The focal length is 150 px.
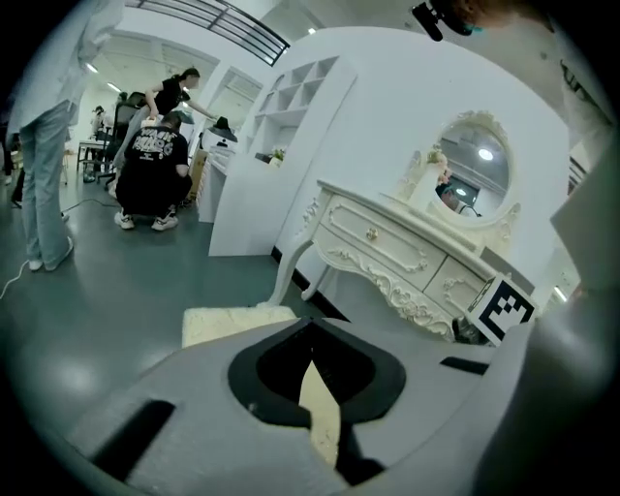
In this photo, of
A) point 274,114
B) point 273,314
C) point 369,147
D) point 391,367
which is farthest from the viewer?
point 274,114

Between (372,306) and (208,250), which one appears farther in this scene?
(208,250)

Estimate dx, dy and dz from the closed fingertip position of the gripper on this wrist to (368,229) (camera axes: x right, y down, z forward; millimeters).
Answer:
(163, -101, 295)

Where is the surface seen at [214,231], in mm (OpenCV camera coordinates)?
(-659, -101, 905)

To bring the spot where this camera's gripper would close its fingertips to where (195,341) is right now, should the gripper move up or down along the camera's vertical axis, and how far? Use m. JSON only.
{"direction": "down", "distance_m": 0.106}

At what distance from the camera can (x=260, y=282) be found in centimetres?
100.6

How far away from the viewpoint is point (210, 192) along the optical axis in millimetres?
1214

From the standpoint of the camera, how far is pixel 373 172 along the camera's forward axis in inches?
31.63

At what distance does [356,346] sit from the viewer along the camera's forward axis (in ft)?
0.21

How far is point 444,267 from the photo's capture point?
298 millimetres

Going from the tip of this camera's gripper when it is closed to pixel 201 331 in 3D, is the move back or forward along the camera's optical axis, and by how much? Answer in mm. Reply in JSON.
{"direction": "forward", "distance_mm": 89}

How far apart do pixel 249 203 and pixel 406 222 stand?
3.172 ft

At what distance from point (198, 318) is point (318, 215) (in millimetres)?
480

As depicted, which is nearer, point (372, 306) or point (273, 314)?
point (273, 314)

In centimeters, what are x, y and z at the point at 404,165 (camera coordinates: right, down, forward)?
(53.8, -45.8, 68.2)

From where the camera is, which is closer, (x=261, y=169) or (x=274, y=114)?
(x=261, y=169)

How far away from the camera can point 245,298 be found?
81.7cm

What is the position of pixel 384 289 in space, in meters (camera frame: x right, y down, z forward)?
(0.215, 0.126, 0.385)

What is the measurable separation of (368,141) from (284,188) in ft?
2.30

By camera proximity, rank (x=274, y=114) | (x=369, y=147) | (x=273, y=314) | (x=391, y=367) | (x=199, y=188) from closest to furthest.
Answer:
1. (x=391, y=367)
2. (x=273, y=314)
3. (x=369, y=147)
4. (x=274, y=114)
5. (x=199, y=188)

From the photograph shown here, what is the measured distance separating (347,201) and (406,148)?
25.69 inches

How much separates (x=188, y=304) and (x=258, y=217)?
757 millimetres

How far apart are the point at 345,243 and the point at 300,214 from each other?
0.79 m

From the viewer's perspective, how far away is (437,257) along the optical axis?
309mm

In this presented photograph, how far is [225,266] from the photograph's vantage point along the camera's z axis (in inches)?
38.12

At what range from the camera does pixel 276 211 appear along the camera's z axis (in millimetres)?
1179

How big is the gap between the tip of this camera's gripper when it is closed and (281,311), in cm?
25.9
